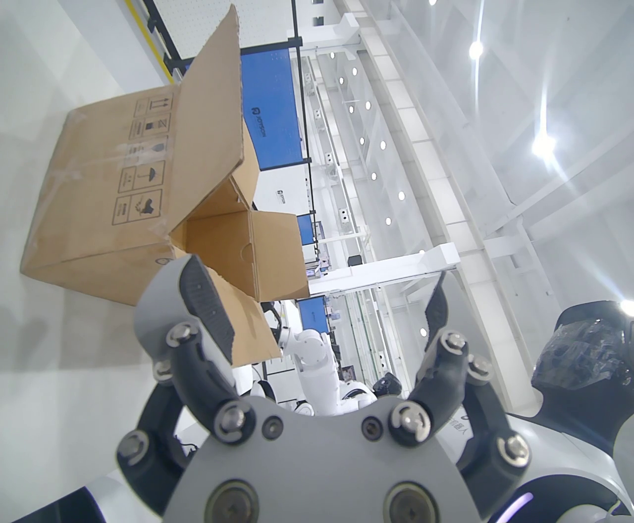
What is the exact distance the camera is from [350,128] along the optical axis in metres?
7.086

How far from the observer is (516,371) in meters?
4.303

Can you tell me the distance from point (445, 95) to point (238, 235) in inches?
231.09

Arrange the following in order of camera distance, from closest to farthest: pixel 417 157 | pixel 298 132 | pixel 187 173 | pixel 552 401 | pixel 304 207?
pixel 187 173 < pixel 552 401 < pixel 298 132 < pixel 304 207 < pixel 417 157

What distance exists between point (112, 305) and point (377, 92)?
23.783ft

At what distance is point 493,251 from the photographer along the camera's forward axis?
4571 mm

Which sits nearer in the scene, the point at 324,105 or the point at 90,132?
the point at 90,132

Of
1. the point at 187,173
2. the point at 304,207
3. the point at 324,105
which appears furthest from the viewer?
the point at 324,105

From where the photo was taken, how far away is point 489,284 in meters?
4.679

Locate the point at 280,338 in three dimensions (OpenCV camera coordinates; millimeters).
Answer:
(-119, 214, 659)

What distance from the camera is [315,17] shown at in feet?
18.602

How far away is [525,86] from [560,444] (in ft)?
16.802

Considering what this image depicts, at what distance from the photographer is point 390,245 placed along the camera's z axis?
6587 mm

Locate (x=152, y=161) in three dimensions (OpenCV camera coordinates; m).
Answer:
(-0.183, -0.108, 0.245)

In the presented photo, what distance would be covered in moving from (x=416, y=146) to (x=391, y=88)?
1599mm

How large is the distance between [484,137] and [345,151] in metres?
3.827

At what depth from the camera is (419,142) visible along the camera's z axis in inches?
203.97

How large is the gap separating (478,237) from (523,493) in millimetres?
5435

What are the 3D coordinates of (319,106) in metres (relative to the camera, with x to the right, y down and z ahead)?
(-0.130, -4.582, 6.890)

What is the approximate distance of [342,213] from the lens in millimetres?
6935

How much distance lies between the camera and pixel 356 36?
5.694 metres

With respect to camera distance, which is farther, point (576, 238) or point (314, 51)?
point (314, 51)

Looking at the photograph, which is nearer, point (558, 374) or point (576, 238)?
point (558, 374)
